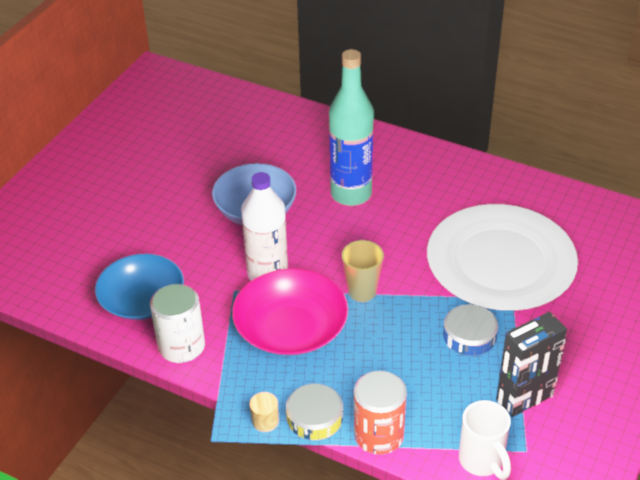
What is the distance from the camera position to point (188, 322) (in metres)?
1.720

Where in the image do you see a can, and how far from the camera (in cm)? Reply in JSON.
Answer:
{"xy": [470, 330], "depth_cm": 177.2}

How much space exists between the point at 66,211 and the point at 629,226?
1004 millimetres

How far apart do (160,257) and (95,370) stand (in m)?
0.819

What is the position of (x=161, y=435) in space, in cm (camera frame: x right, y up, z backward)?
(-37.5, -46.3, -266.9)

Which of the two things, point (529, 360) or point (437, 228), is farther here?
point (437, 228)

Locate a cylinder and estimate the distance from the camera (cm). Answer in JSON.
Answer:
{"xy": [264, 411], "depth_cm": 165.6}

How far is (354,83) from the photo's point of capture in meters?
1.874

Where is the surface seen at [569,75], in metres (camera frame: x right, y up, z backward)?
(0.808, 0.533, -3.652)

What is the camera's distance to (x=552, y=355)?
5.370ft

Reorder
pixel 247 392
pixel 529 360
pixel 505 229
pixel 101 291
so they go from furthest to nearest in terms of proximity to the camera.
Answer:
pixel 505 229 > pixel 101 291 > pixel 247 392 > pixel 529 360

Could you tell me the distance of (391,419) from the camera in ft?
5.220

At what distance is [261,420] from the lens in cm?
166.4

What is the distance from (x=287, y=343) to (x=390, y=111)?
1.624m

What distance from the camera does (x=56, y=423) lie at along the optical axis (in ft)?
8.335

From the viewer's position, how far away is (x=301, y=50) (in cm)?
331.7

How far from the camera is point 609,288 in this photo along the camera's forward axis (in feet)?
6.163

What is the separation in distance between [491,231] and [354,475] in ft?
2.787

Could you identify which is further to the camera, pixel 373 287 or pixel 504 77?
pixel 504 77
